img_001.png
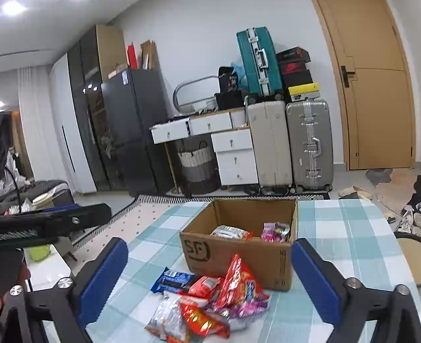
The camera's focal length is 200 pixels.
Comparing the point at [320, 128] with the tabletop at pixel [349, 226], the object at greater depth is the point at [320, 128].
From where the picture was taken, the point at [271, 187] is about 1.74 meters away.
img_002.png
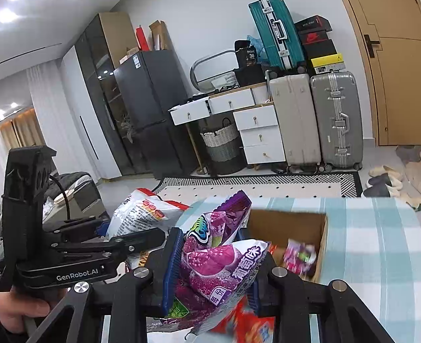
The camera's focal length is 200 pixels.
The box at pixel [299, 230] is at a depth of 0.34 meters.
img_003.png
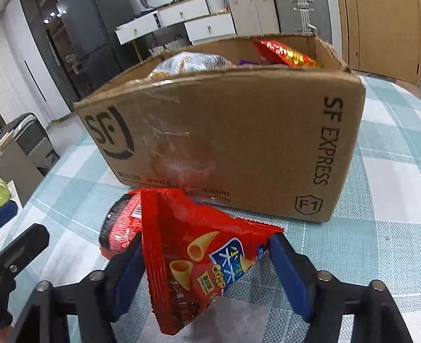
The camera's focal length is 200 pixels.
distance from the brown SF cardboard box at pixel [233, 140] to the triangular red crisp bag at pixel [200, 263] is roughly 0.06 meters
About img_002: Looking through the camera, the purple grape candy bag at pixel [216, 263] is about 0.08 meters away.
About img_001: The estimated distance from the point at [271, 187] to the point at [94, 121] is 2.37 meters.
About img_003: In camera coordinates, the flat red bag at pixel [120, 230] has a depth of 0.13 meters.
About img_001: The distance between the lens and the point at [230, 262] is 0.31 meters.
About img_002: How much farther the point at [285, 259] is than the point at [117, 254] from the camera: 0.14 meters.
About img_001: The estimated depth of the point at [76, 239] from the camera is 1.54 meters.
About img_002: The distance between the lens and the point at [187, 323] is 0.08 meters.
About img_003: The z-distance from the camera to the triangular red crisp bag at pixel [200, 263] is 0.09 meters.
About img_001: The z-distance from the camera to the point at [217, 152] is 1.83 meters.
